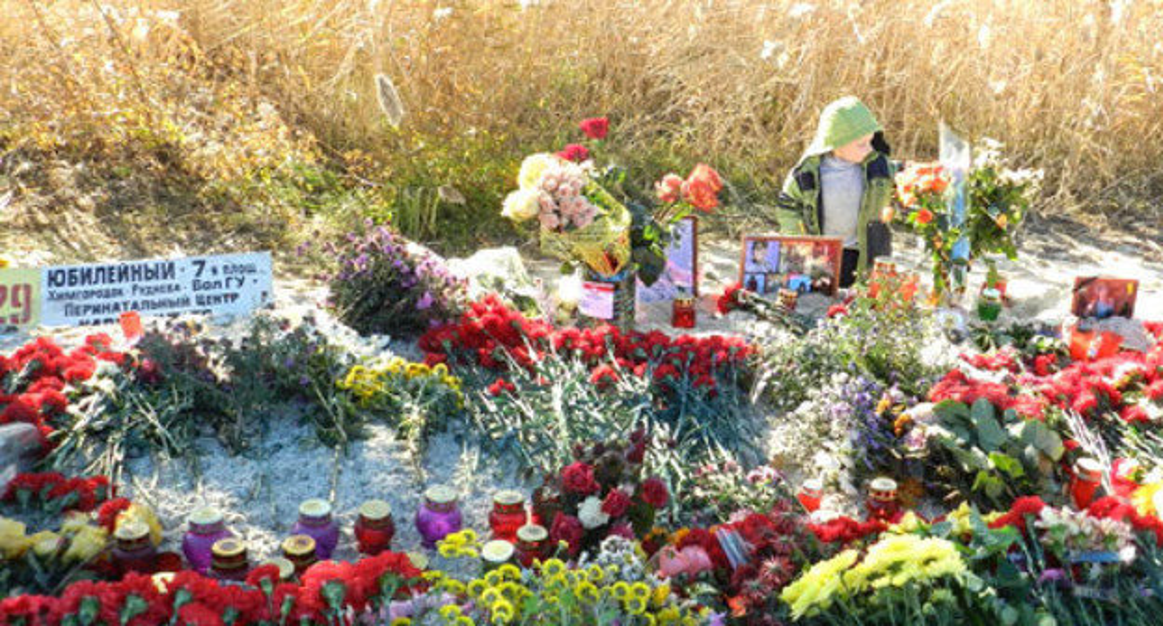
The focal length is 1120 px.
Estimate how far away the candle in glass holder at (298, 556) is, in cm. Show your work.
Edges: (289, 535), (311, 565)
Actual span ≈ 8.8 cm
Span in the image = sqrt((311 - 289)^2 + (565 - 535)^2) = 37 px
Depth = focal length * actual span / span in the image = 1120 * 8.8 / 37 = 266.4 cm
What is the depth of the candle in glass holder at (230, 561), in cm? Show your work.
Edges: (230, 537), (230, 580)
Actual span ≈ 10.0 cm
Span in the image = 580 - 537 = 43 px
Depth = focal length * actual span / span in the image = 1120 * 10.0 / 43 = 260.5 cm
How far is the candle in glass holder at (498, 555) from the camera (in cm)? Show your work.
Edges: (480, 558), (515, 546)
Actual span ≈ 8.5 cm
Span in the image = sqrt((515 - 480)^2 + (558 - 546)^2) = 37 px
Depth = focal length * actual span / span in the image = 1120 * 8.5 / 37 = 257.3 cm
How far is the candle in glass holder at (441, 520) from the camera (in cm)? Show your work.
Edges: (434, 485), (434, 548)
Actual span ≈ 16.5 cm
Span in the image = 548 - 485 = 63 px
Depth = focal length * actual span / span in the image = 1120 * 16.5 / 63 = 293.3 cm
